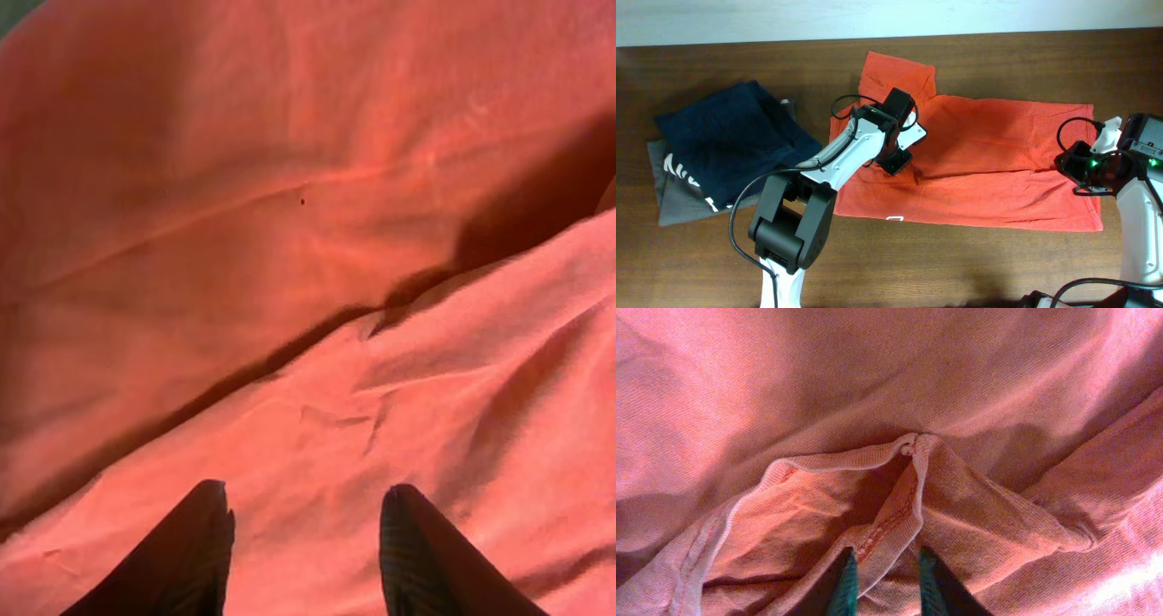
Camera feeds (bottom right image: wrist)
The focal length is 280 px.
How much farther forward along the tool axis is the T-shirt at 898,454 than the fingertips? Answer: That'd be 2.2cm.
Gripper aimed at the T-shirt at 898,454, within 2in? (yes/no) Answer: Yes
